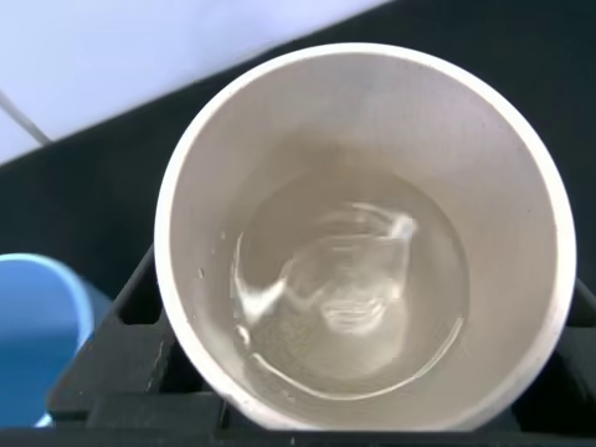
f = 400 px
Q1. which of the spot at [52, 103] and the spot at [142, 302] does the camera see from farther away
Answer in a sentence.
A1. Of the spot at [52, 103] and the spot at [142, 302], the camera is farther from the spot at [52, 103].

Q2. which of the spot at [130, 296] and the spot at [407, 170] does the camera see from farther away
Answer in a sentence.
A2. Of the spot at [130, 296] and the spot at [407, 170], the camera is farther from the spot at [407, 170].

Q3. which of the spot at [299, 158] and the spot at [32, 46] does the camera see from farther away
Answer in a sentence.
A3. Of the spot at [299, 158] and the spot at [32, 46], the camera is farther from the spot at [32, 46].

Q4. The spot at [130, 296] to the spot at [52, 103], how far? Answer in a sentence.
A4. From the spot at [130, 296] to the spot at [52, 103] it is 27.1 centimetres.

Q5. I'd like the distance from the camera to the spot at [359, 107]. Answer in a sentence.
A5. From the lens, the spot at [359, 107] is about 9.9 centimetres away.

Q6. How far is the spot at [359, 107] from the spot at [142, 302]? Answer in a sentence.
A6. Taking depth into account, the spot at [359, 107] and the spot at [142, 302] are 6.8 centimetres apart.

